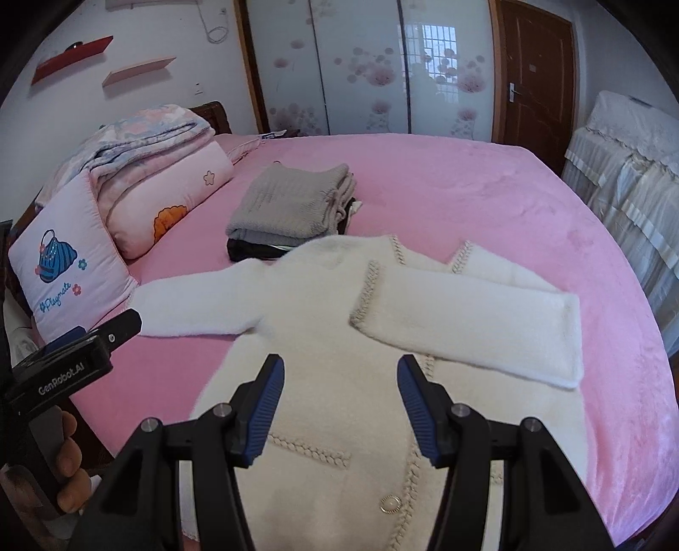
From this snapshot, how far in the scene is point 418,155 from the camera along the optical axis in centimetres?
97.1

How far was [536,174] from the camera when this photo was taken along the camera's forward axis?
780 mm

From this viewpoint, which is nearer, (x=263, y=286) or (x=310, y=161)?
(x=263, y=286)

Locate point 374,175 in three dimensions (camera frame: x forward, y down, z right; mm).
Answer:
(831, -406, 119)

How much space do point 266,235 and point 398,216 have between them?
319 mm

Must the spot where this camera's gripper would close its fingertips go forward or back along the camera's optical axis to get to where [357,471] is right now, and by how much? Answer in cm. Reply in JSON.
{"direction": "forward", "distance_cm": 10.6}

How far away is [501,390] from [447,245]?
326 mm

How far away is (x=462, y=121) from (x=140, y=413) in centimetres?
241.7

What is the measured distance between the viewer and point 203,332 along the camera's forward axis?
40.5cm

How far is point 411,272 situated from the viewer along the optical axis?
435 millimetres

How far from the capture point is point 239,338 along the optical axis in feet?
1.284

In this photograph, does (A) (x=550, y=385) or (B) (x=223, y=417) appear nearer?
(B) (x=223, y=417)

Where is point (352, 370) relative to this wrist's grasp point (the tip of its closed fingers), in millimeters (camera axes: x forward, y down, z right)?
(200, 65, 16)

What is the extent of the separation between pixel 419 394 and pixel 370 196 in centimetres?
70.2

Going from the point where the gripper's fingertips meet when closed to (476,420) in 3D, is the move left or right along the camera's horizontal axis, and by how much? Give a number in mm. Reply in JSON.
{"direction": "right", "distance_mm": 44}

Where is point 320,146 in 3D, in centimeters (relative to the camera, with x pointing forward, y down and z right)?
(122.5, -77.6, -10.4)

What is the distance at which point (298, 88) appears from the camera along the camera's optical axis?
1743mm

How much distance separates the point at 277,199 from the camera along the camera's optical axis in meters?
0.582

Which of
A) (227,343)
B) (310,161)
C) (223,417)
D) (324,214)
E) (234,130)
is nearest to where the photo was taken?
(223,417)

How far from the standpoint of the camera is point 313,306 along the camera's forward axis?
41.5 cm

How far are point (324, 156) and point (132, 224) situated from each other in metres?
0.860

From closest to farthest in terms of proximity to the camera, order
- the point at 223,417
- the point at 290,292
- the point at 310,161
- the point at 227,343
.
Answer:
the point at 223,417 < the point at 227,343 < the point at 290,292 < the point at 310,161

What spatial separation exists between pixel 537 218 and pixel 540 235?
92 mm

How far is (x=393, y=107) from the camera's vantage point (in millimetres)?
1683

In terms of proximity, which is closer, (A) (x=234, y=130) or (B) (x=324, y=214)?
(B) (x=324, y=214)

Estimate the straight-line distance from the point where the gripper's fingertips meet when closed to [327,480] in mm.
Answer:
201

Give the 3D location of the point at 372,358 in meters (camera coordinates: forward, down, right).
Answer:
(0.337, 0.088, 0.044)
